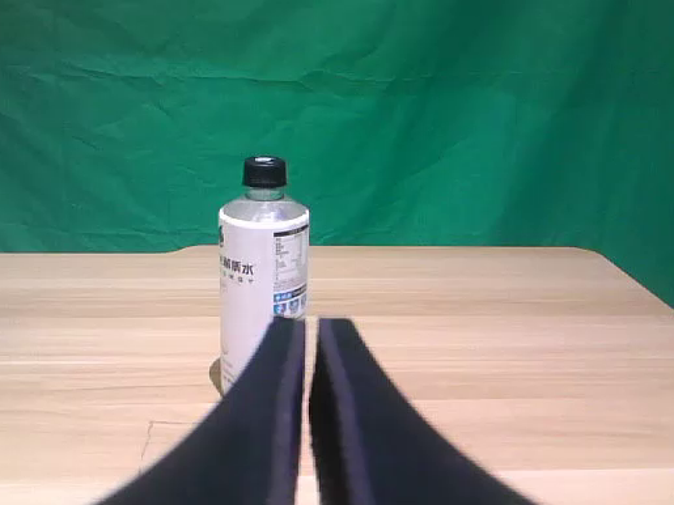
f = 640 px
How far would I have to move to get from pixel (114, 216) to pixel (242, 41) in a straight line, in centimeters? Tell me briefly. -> The distance from pixel (114, 216) to pixel (242, 41) is 34.3 cm.
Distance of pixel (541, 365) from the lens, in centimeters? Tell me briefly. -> Pixel (541, 365) appears at a camera distance of 57.7 cm.
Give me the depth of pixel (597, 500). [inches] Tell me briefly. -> The camera is separated from pixel (597, 500) by 16.8 in.
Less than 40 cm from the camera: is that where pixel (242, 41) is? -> No
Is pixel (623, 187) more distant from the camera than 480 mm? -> Yes
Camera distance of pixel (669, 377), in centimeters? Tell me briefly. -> Pixel (669, 377) lies at roughly 57.2 cm from the camera.
